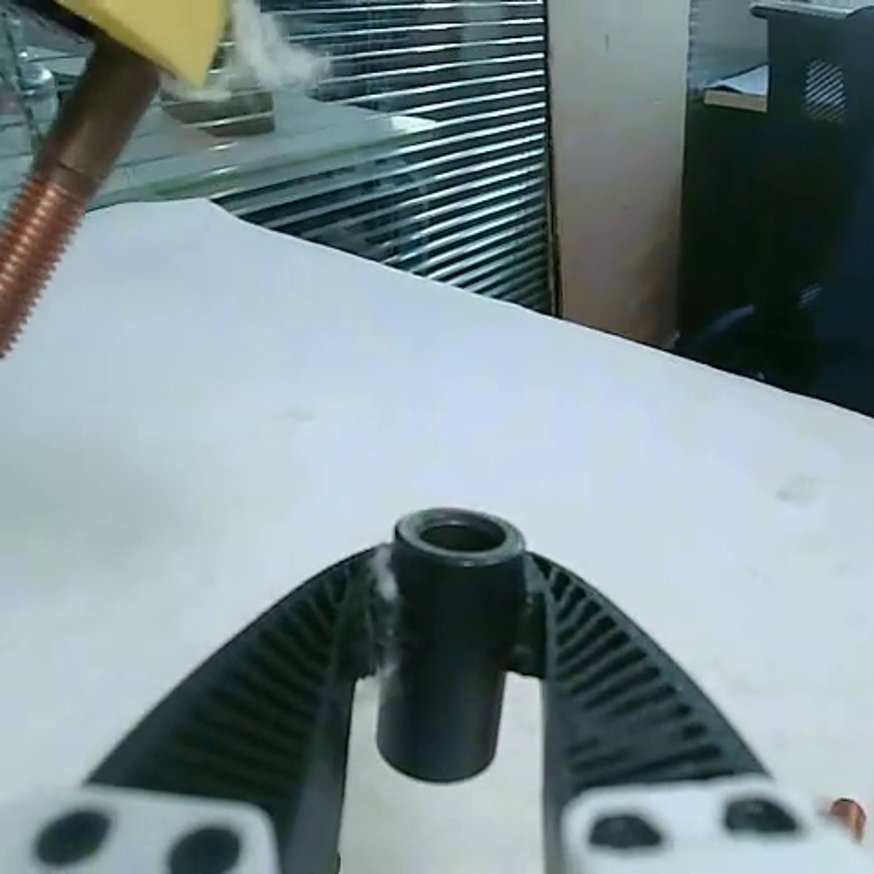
How wide is the black sleeve at column 448, row 638, so I know how far to open the claw in centimetres?
about 2.0 cm
how long is the thing, the black sleeve at column 448, row 638
Measure in centimetres.
about 4.1 cm
the depth at the black sleeve at column 448, row 638 in centimetres?
about 11.8 cm
